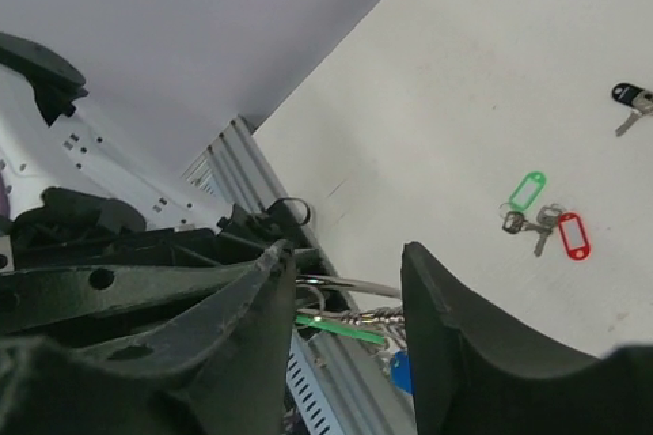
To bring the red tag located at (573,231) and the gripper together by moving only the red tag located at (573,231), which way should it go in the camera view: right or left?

Left.

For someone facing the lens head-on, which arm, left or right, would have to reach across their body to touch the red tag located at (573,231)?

Right.

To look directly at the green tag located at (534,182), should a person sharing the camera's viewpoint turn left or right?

Right.

